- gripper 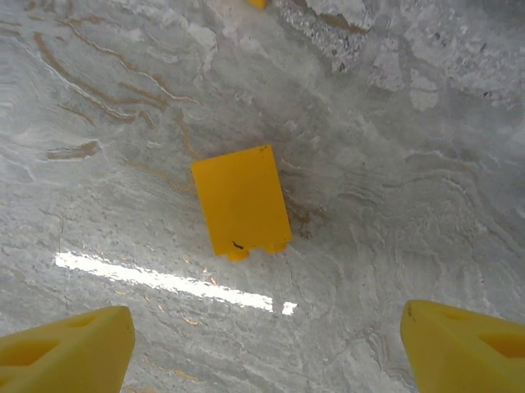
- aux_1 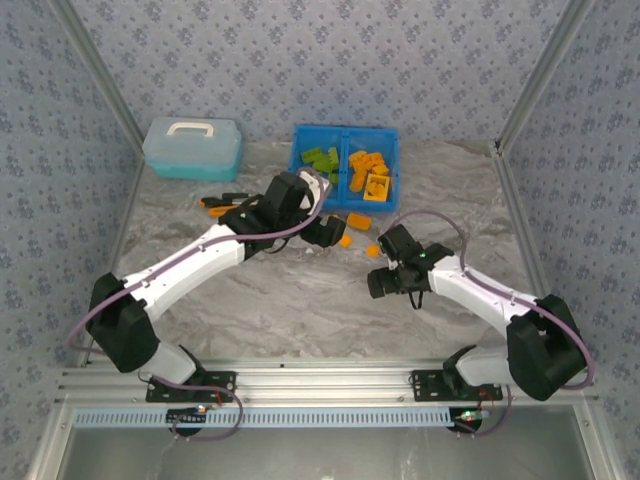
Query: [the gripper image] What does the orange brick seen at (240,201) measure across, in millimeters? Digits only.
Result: 32
